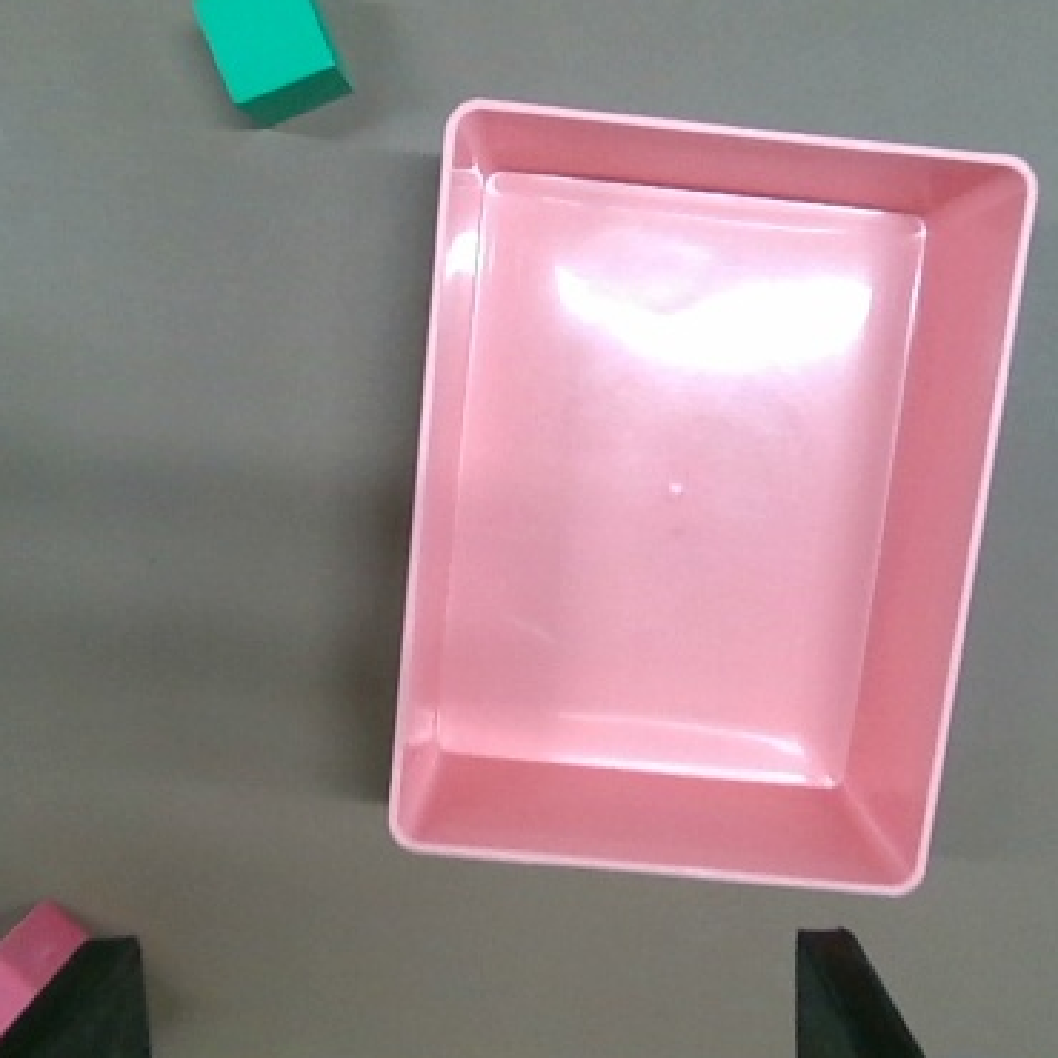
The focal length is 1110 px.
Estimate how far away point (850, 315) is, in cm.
53.9
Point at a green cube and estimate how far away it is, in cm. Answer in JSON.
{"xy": [261, 18], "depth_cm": 47.3}
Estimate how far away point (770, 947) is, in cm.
60.2
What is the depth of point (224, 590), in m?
0.568
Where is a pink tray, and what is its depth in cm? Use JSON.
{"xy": [719, 370], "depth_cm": 54.6}
